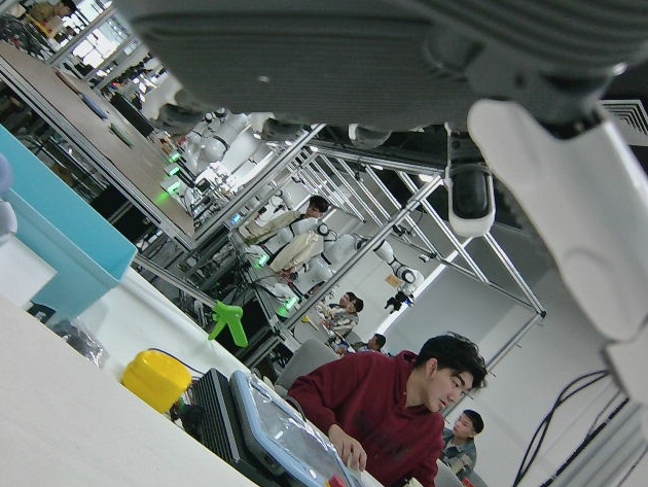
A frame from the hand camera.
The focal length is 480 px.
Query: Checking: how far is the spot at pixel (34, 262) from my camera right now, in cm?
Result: 62.2 cm
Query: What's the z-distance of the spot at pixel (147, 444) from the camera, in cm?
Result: 47.5 cm
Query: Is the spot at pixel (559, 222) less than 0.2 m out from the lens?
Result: yes
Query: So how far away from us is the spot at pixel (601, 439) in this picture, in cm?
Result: 75.3 cm
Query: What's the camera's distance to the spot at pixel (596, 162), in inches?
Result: 3.0 in
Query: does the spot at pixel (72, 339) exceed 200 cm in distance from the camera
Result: no
